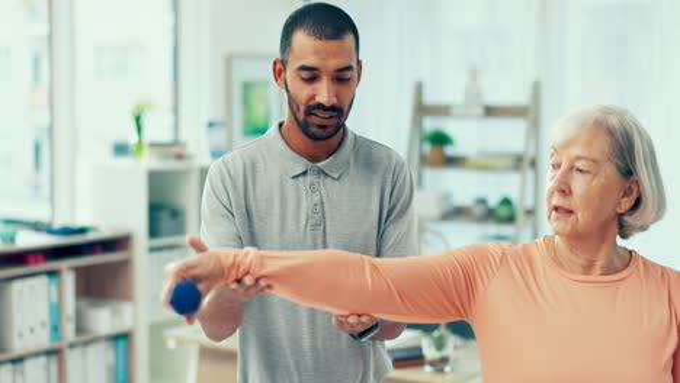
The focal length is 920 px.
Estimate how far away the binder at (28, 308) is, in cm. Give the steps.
Endpoints: (29, 277), (29, 347)
Actual size ≈ 30.9 cm
Size in pixels = 347 − 277 = 70 px
Distance from the camera = focal length × actual size ÷ size in pixels = 920 × 30.9 ÷ 70 = 406.1 cm
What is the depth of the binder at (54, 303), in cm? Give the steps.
Endpoints: (53, 272), (55, 342)
Actual size ≈ 31.5 cm
Size in pixels = √((55 − 53)² + (342 − 272)²) = 70 px
Distance from the camera = focal length × actual size ÷ size in pixels = 920 × 31.5 ÷ 70 = 414.0 cm
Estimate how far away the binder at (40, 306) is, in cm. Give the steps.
Endpoints: (38, 275), (40, 345)
Actual size ≈ 31.3 cm
Size in pixels = √((40 − 38)² + (345 − 275)²) = 70 px
Distance from the camera = focal length × actual size ÷ size in pixels = 920 × 31.3 ÷ 70 = 411.4 cm
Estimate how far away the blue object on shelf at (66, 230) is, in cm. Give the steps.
Endpoints: (46, 230), (90, 230)
Actual size ≈ 20.5 cm
Size in pixels = 90 − 46 = 44 px
Distance from the camera = focal length × actual size ÷ size in pixels = 920 × 20.5 ÷ 44 = 428.6 cm
